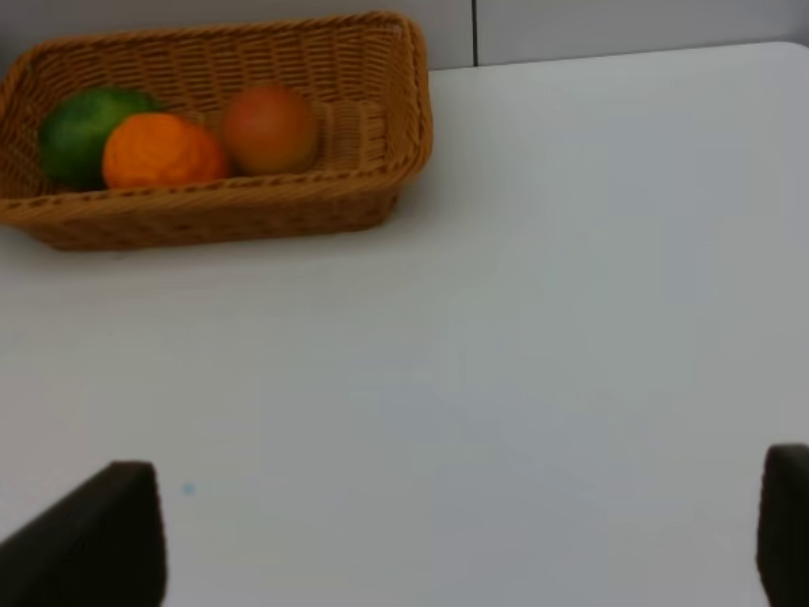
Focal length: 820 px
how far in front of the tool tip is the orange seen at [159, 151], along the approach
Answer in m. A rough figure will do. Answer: 0.39 metres or so.
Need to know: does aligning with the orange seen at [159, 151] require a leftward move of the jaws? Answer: Yes.
